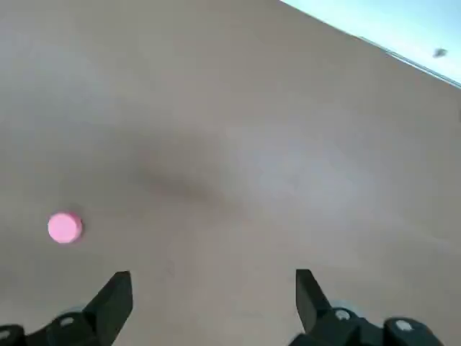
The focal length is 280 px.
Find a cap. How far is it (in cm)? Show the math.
Location: (65, 227)
Edge pixels: (65, 213), (65, 243)
Apparent size = 243 − 213 = 30 px
True size ≈ 4.1 cm
Depth = focal length × true size / apparent size = 280 × 4.1 / 30 = 38.3 cm
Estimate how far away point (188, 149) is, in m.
0.382
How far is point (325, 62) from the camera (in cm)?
37.9
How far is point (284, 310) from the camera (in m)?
0.401
